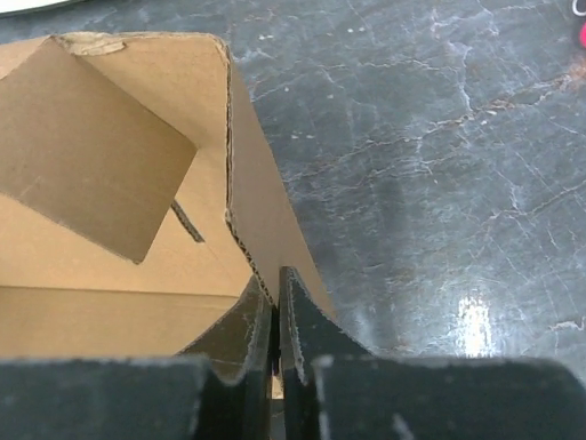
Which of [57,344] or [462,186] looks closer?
[462,186]

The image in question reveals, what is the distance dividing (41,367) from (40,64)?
0.127m

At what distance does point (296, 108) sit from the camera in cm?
29.3

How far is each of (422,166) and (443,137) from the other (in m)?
0.021

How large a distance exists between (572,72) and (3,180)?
280 mm

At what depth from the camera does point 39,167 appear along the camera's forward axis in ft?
0.399

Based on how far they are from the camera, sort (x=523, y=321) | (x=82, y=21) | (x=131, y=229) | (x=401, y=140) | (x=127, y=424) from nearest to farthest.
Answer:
(x=127, y=424) < (x=131, y=229) < (x=523, y=321) < (x=401, y=140) < (x=82, y=21)

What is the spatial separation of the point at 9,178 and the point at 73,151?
0.067 ft

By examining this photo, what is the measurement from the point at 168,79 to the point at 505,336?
0.221 m

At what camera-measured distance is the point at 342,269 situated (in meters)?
0.278

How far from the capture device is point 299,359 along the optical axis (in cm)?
7.7

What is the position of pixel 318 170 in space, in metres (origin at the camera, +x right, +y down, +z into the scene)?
(0.016, -0.031, 0.286)

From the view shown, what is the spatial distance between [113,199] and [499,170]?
213 millimetres

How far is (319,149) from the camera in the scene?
0.287 metres

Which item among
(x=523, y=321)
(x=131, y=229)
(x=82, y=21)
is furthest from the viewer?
(x=82, y=21)

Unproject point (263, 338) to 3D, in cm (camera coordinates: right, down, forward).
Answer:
(-0.6, 2.3, 8.8)

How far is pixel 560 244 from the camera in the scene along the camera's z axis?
0.247m

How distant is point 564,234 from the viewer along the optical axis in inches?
9.71

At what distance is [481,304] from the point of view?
25.5 centimetres

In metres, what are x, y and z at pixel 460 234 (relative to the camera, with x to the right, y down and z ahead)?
(0.097, 0.009, 0.261)

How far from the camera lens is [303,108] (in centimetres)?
29.2

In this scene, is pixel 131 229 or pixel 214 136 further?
pixel 214 136

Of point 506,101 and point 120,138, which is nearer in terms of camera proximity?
point 120,138
